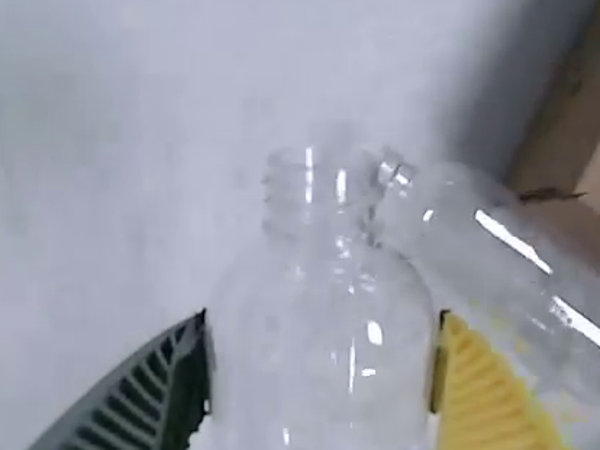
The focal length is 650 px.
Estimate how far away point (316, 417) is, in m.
0.112
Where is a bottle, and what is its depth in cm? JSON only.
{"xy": [322, 315], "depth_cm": 11.1}
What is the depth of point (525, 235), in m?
0.239
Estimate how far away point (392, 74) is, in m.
0.232
